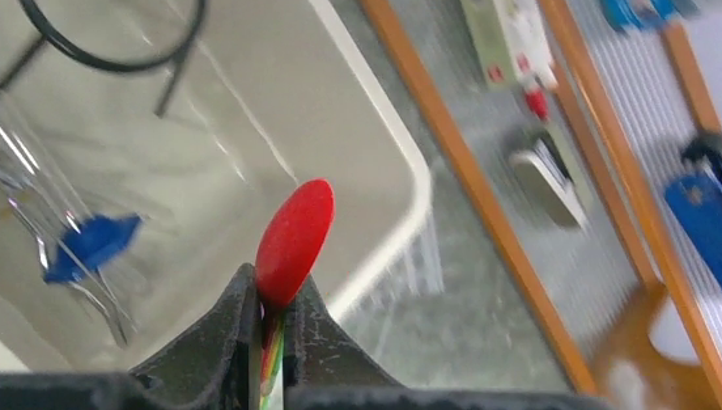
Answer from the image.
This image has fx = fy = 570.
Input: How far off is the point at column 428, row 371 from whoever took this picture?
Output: 50.1 centimetres.
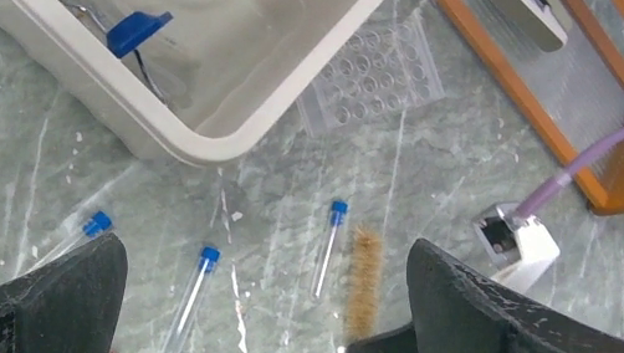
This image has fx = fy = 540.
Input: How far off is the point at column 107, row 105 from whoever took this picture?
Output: 33.1 centimetres.
